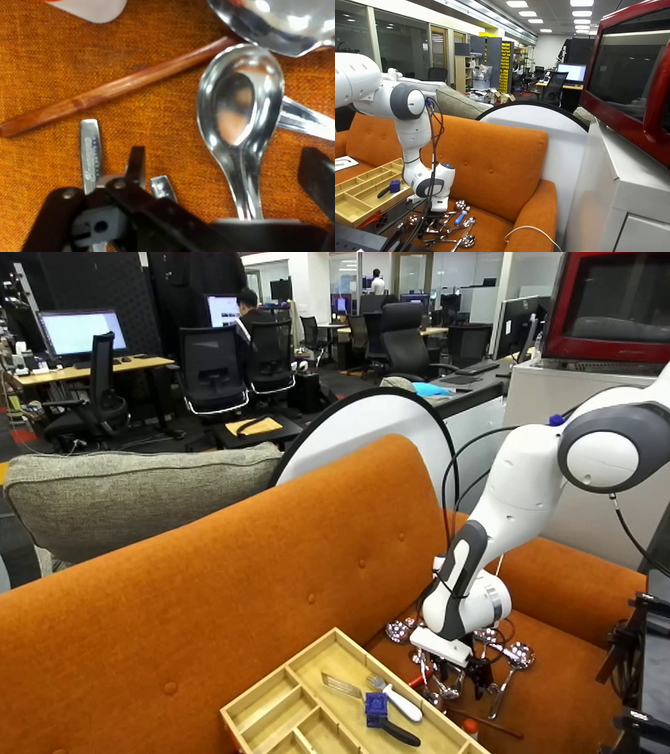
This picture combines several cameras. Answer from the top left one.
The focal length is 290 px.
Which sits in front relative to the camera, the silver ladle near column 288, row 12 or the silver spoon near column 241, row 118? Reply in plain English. The silver ladle is closest.
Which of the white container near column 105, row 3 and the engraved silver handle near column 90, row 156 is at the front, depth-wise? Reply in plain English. Should be the white container.
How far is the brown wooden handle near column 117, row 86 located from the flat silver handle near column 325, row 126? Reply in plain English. Around 0.108 m, point to point.
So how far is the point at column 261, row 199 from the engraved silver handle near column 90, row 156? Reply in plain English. 0.100 m or so.
